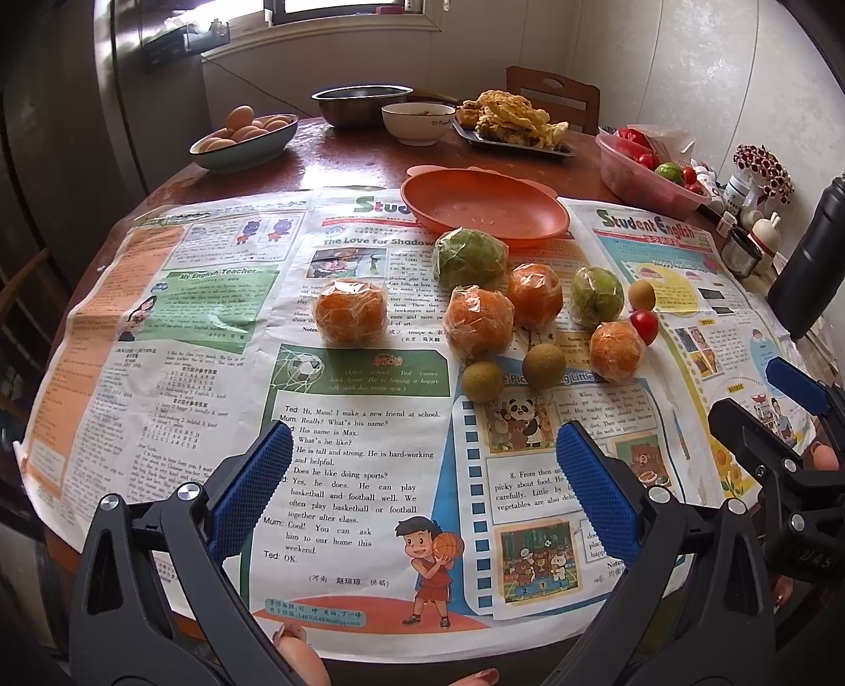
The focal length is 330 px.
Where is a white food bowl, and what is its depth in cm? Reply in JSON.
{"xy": [412, 122], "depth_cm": 38.6}
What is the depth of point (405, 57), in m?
0.893
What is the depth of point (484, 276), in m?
0.209
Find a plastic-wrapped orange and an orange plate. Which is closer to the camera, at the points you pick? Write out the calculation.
Plastic-wrapped orange: at (535, 291), depth ~ 18.6 cm
Orange plate: at (515, 210), depth ~ 30.6 cm
Comparison: 18.6 < 30.6
Answer: plastic-wrapped orange
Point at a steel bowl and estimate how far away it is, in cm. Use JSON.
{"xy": [350, 105], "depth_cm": 43.0}
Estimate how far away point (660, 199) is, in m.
0.323
